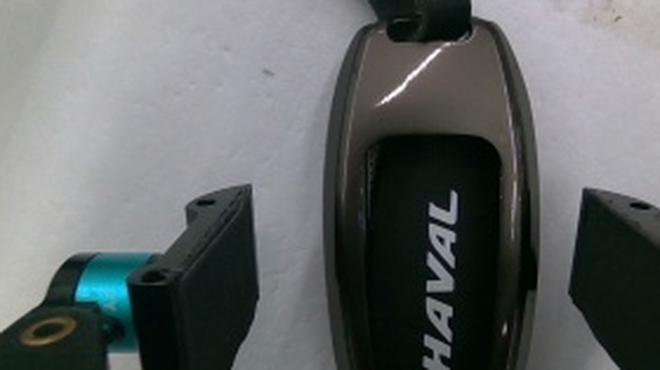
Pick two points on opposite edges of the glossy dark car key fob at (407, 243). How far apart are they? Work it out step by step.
Actual size ≈ 4.0 cm
Opposite edges: (326, 243), (536, 243)
Size in the image = 536 − 326 = 210 px
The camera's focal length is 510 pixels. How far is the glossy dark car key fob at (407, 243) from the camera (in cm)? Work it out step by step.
Depth = focal length × actual size ÷ size in the image = 510 × 4.0 ÷ 210 = 9.7 cm
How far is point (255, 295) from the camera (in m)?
0.115
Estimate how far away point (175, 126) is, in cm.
11.7
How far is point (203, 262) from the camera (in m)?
0.074
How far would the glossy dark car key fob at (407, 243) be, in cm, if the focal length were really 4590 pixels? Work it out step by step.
Depth = focal length × actual size ÷ size in the image = 4590 × 4.0 ÷ 210 = 87.4 cm
